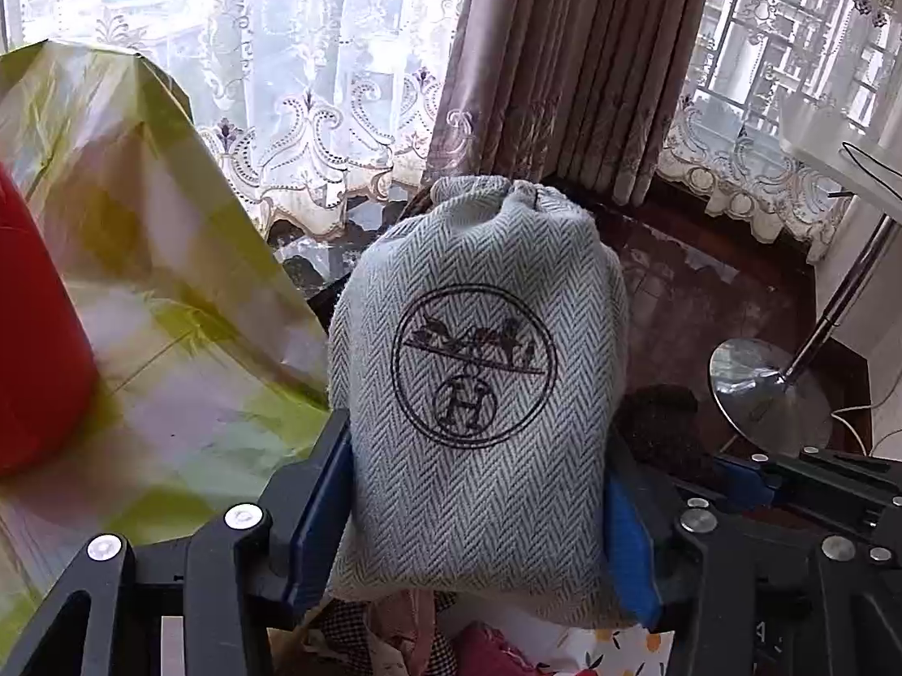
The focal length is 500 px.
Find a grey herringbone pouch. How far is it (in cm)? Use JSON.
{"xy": [479, 330], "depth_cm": 10.1}
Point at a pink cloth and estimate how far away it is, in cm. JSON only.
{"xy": [493, 670], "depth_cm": 24.6}
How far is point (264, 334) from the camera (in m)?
0.289
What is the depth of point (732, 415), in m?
1.117
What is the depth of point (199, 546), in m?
0.064
